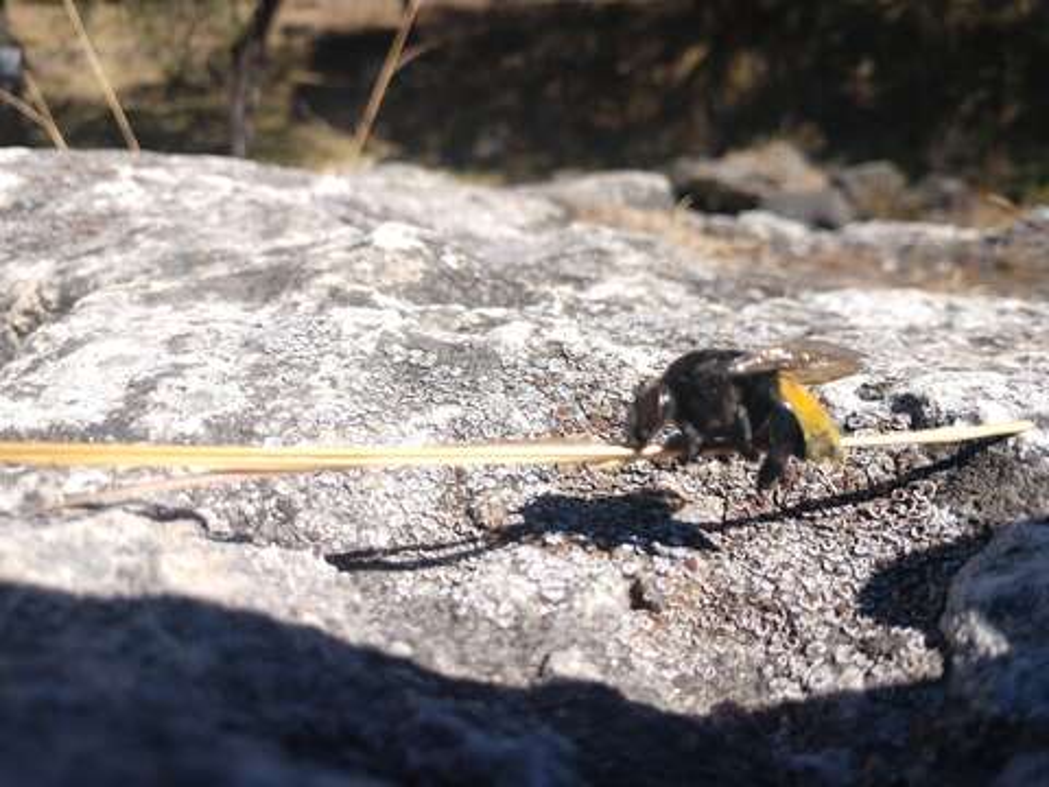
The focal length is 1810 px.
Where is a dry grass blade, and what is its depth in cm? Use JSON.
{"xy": [394, 455], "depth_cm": 17.6}
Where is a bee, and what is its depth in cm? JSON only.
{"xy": [746, 403], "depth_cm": 17.4}
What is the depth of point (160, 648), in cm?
14.4
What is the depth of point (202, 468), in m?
0.18
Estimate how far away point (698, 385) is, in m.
0.17
